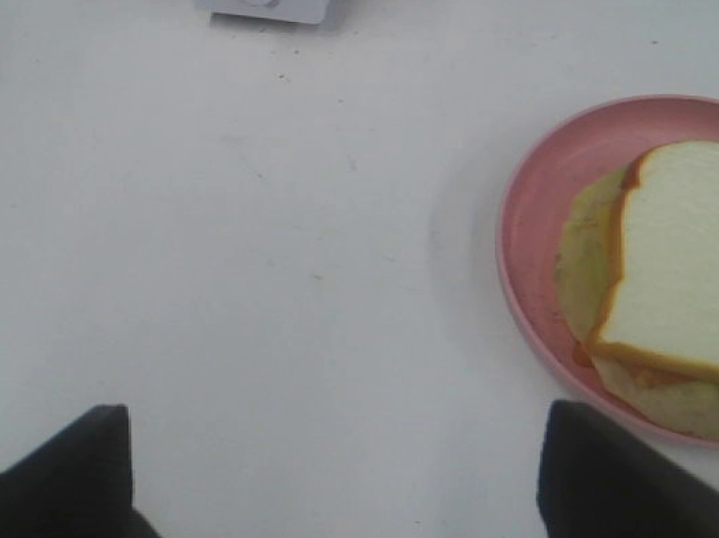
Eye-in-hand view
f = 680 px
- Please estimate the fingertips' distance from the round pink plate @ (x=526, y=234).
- ~12.1 inches
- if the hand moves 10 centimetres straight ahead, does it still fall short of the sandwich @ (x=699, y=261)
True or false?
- true
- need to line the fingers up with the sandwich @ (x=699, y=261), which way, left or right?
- right
